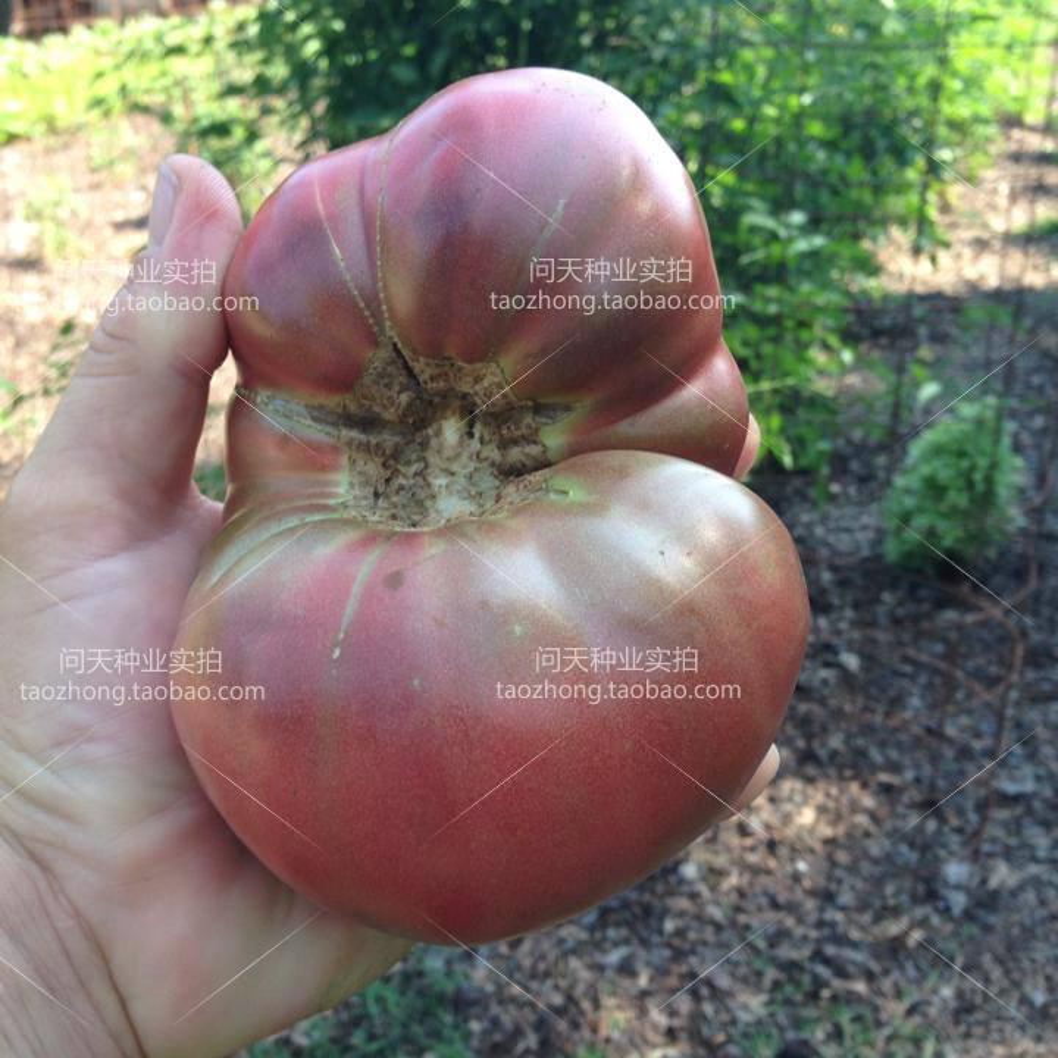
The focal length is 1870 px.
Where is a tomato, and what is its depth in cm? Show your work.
Pixel: (485, 522)
Edge pixels: (462, 939), (509, 75)
Apparent size = √((509 - 462)² + (939 - 75)²) = 865 px
Actual size ≈ 14.3 cm
Distance from the camera = focal length × actual size / apparent size = 1870 × 14.3 / 865 = 30.9 cm
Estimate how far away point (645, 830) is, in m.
0.299
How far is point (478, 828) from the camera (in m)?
0.294
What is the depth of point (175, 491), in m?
0.390
